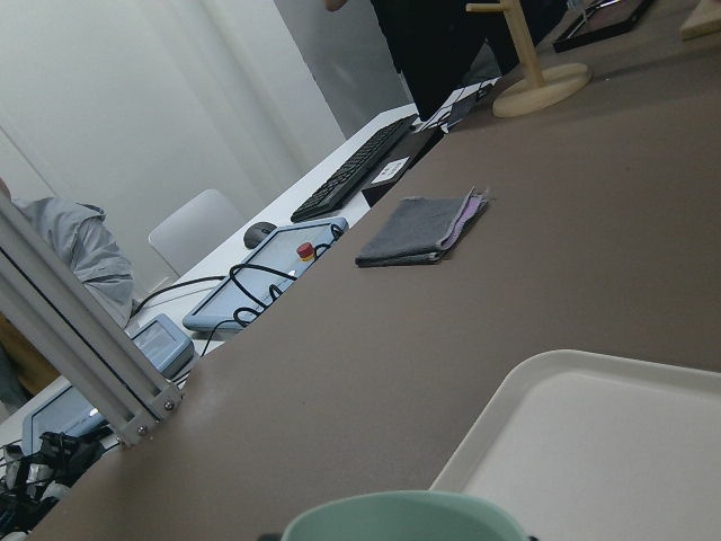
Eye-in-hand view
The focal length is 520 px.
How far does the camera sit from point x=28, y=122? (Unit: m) Roughly 2.16 metres.
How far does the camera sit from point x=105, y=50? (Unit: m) Roughly 2.32 metres.
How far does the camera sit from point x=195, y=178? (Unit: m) Roughly 2.60 metres.
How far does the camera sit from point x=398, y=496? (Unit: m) Roughly 0.19 metres.
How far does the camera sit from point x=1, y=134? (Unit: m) Roughly 2.10 metres.
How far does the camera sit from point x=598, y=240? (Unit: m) Roughly 0.43 metres.
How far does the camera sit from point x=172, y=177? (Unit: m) Roughly 2.53 metres.
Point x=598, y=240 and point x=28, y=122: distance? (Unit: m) Roughly 2.41 metres.
